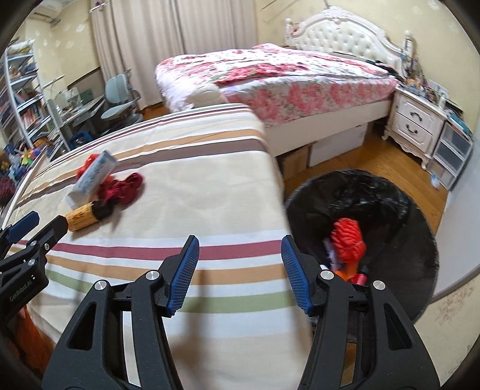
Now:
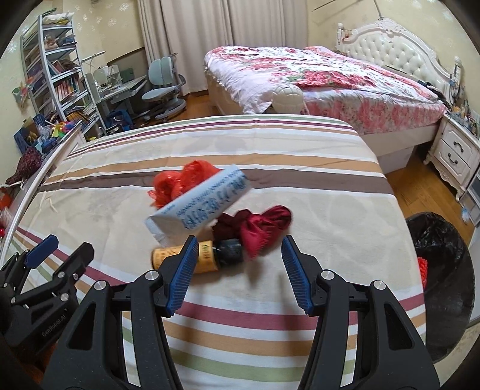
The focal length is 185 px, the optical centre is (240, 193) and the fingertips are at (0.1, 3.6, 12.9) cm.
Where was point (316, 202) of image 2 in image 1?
[172, 168]
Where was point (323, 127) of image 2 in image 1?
[216, 112]
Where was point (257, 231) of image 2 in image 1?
[113, 189]
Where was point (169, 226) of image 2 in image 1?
[76, 197]
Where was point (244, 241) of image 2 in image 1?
[106, 197]
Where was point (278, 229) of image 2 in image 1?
[130, 188]
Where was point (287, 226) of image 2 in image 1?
[137, 185]
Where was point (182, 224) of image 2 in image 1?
[80, 193]
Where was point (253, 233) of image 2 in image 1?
[111, 192]
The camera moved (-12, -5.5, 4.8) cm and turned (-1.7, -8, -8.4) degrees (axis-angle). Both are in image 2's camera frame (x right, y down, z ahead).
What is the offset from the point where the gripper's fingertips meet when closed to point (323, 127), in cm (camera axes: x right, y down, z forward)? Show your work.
In image 1: (216, 112)
Lens distortion: too large to triangulate
Estimated depth: about 27.6 cm
Right of the camera: about 13.9 cm
Down from the camera: about -11.1 cm
From the fingertips = (right, down, depth) - fingertips = (13.9, -11.1, 27.6) - (0.1, 3.6, 12.9) = (13.8, -14.7, 14.7) cm
Between the fingers? no
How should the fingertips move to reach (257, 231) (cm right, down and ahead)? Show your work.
In image 1: (113, 189)
Lens distortion: too large to triangulate
Estimated depth: about 13.1 cm
Right of the camera = (x - centre x) * depth / focal length = (257 - 240) * 13.1 / 185 = 1.2 cm
Down from the camera = (y - centre y) * depth / focal length = (231 - 193) * 13.1 / 185 = 2.7 cm
From the fingertips = (right, down, depth) - fingertips = (1.2, 2.7, 13.1) - (0.1, 3.6, 12.9) = (1.1, -0.9, 0.2) cm
Between the fingers? yes
